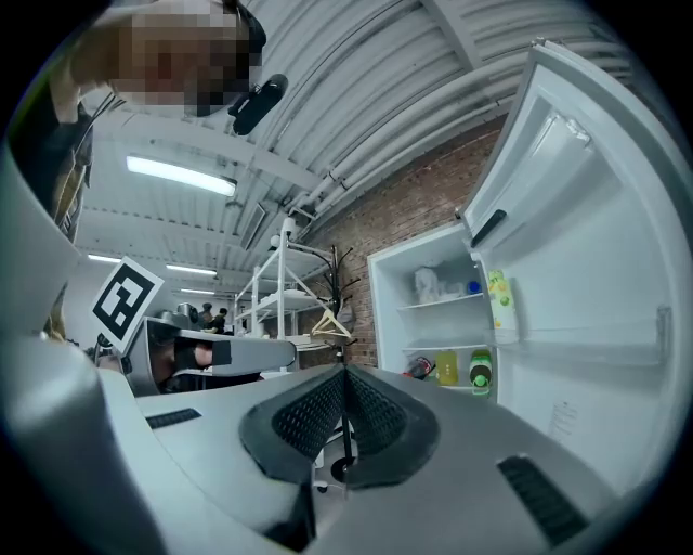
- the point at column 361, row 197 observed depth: 169.5 centimeters.
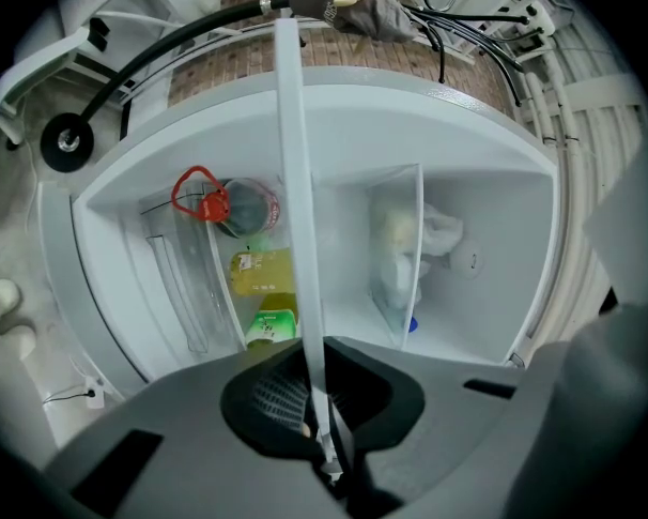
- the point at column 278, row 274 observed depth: 30.4 centimeters.
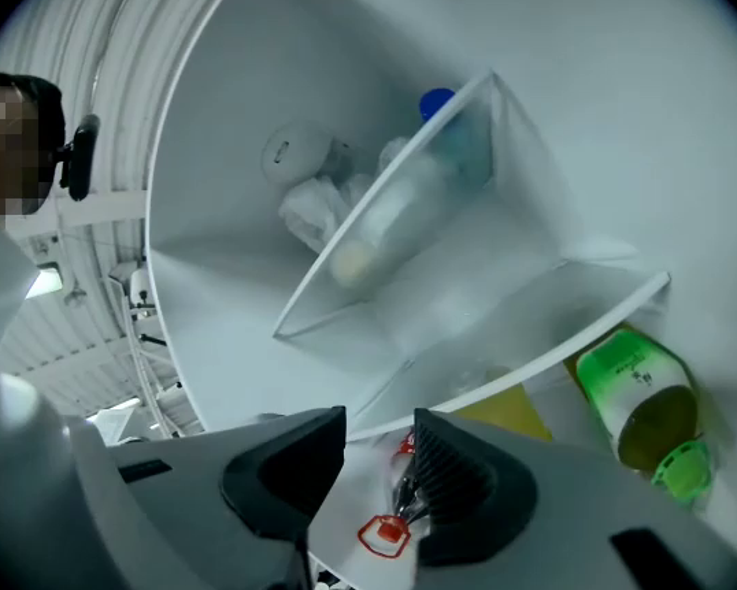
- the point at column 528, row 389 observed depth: 32.0 centimeters.
